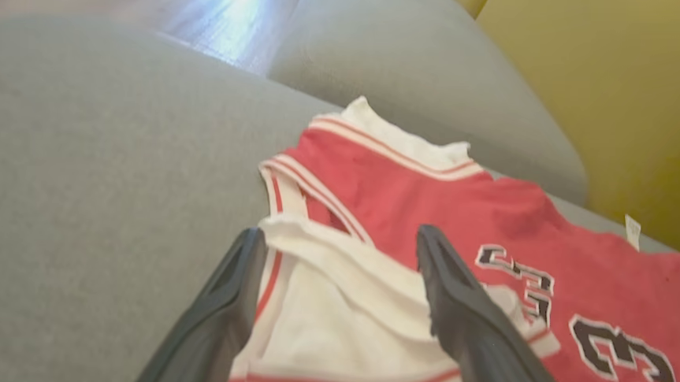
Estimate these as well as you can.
(1) Need to know the nearer one: pixel (107, 313) or the yellow backrest near (662, 102). Answer in a sentence.
Solution: Of the two, pixel (107, 313) and the yellow backrest near (662, 102), the one nearest the camera is pixel (107, 313).
(2) Looking at this photo, is pixel (145, 94) or pixel (545, 7) farther from where the picture was taken? Answer in a sentence.
Solution: Of pixel (145, 94) and pixel (545, 7), the one sitting further away is pixel (545, 7).
(3) Need depth of pixel (522, 239) from the camera. Answer in a sentence.
Solution: Seen from the camera, pixel (522, 239) lies at a depth of 29.7 centimetres.
(4) Find the distance between pixel (547, 168) and the camera. Answer in a sentence.
Solution: The z-distance from the camera to pixel (547, 168) is 61.5 centimetres.
